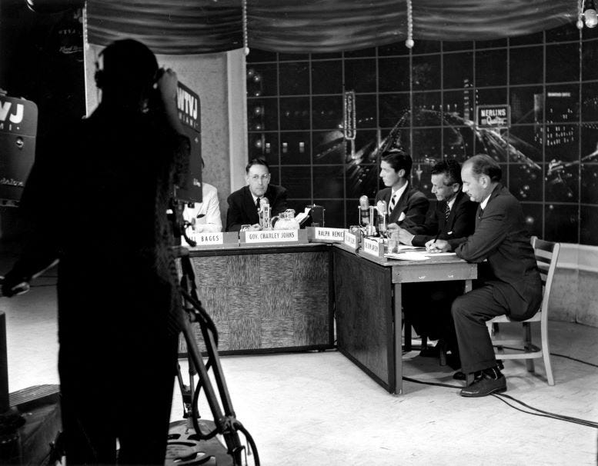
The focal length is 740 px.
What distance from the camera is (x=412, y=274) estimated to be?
4.42 meters

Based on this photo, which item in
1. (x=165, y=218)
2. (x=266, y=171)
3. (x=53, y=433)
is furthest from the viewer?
(x=266, y=171)

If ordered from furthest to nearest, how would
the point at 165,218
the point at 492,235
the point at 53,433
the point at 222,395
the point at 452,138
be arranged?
the point at 452,138, the point at 492,235, the point at 53,433, the point at 222,395, the point at 165,218

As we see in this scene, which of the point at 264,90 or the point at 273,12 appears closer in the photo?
the point at 273,12

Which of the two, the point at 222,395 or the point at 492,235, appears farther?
the point at 492,235

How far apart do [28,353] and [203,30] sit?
9.70 ft

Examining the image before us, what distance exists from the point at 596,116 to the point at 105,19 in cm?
417

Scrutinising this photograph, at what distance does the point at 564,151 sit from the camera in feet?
21.3

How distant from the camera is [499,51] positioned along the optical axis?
675cm

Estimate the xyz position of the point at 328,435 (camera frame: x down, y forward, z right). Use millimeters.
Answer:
(1064, 3881, 153)

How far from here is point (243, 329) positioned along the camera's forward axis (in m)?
5.45

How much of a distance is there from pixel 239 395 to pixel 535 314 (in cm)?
190

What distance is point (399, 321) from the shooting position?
439 cm

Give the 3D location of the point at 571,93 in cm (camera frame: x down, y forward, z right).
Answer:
(-122, 644, 237)

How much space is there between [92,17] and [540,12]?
3579mm

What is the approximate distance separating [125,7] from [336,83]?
2.16 metres

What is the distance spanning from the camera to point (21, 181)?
10.6 feet

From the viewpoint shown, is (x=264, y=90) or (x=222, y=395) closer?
(x=222, y=395)

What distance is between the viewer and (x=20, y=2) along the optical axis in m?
12.6

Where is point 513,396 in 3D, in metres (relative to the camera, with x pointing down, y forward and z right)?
(0.99, 4.47, 1.30)

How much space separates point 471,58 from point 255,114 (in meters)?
2.12

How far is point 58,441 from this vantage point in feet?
8.13

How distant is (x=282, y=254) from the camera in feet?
17.7
